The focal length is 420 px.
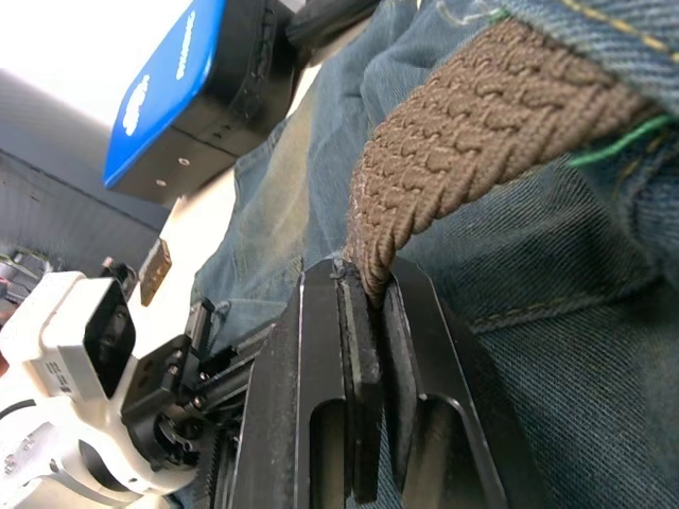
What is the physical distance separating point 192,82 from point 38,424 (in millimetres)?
320

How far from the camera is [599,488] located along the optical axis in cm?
8.9

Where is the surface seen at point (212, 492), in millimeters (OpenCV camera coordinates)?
(-51, 99, 169)

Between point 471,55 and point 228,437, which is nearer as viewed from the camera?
point 471,55

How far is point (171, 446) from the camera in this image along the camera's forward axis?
6.72 inches

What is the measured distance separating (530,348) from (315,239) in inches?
5.44

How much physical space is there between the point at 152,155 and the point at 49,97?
18.11 inches

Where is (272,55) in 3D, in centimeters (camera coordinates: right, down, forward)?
(-7.0, -20.8, 43.8)

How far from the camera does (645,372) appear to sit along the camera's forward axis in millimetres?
91

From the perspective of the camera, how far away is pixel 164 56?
50.5 centimetres

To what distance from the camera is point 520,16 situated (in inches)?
2.36

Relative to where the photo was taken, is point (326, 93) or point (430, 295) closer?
point (430, 295)

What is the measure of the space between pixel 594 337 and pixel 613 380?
10mm

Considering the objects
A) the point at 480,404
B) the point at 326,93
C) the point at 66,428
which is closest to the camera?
the point at 480,404

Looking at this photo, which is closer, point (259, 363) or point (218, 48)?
point (259, 363)

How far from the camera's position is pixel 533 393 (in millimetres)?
104

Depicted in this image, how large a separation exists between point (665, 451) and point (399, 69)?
0.541 ft

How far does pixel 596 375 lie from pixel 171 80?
489 mm

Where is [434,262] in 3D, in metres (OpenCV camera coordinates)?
(0.031, 0.004, 0.132)

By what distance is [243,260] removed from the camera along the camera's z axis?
12.56 inches

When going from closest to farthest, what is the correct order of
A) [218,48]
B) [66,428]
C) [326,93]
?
[66,428]
[326,93]
[218,48]

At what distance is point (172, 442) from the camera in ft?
0.562

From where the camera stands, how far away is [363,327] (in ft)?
0.224
